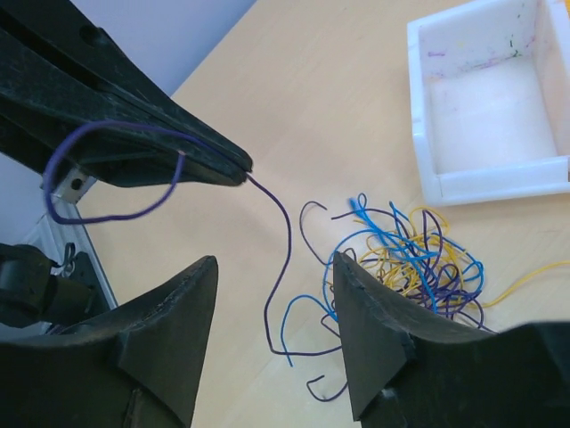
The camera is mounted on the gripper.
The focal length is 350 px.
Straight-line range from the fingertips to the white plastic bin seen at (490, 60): 35 centimeters.
